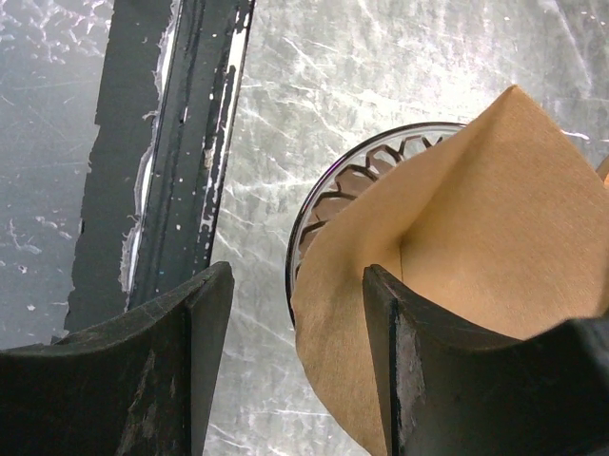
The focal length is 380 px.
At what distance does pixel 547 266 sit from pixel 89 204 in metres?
0.34

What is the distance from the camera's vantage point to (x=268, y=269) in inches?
13.00

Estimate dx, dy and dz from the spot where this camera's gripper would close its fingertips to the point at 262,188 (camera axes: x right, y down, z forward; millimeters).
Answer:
(-40, -49, 180)

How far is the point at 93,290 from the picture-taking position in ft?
1.06

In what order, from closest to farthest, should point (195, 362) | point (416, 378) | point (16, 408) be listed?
point (16, 408) → point (416, 378) → point (195, 362)

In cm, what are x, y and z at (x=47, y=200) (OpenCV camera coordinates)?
(-23.1, -2.1, 32.3)

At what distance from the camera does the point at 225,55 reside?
328 mm

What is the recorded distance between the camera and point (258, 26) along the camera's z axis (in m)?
0.33

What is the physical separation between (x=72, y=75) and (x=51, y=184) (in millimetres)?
97

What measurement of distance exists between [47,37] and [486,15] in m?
0.39

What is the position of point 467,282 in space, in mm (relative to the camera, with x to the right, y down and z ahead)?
(63, 23, 150)

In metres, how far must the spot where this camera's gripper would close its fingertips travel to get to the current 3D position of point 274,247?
0.18

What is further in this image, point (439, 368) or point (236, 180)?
point (236, 180)

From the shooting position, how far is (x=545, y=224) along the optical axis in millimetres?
123

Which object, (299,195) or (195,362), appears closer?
(195,362)

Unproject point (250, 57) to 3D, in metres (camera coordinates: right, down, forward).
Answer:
(-0.054, -0.149, 0.329)

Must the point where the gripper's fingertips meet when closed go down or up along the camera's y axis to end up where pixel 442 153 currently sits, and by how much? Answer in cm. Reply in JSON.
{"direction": "up", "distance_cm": 4.2}

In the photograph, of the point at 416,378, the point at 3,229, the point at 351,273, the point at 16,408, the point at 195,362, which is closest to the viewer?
the point at 16,408

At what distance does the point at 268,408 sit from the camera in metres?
0.33

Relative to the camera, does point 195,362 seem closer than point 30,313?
Yes

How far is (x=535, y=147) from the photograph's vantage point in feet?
0.37

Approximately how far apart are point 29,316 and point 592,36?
22.05 inches

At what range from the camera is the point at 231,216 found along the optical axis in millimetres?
329

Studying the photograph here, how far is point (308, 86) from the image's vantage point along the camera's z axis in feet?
1.08

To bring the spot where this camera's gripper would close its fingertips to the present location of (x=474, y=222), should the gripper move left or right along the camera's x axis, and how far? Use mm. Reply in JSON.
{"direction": "right", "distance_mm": 66}

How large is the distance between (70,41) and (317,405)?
0.39 metres

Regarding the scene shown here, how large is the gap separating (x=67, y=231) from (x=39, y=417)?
1.073 ft
